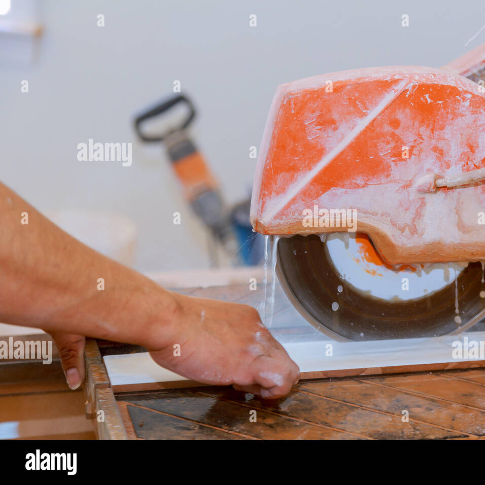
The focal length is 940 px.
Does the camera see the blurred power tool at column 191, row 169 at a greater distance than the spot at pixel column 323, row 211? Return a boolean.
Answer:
True
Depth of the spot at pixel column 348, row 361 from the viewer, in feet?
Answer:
4.9 feet.
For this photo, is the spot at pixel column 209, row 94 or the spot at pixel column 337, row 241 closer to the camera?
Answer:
The spot at pixel column 337, row 241.
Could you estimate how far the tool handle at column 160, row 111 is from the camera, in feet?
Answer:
7.2 feet.
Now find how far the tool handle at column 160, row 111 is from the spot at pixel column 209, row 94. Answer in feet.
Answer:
0.9 feet.
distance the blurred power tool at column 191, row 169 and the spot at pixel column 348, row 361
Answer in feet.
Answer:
3.2 feet.
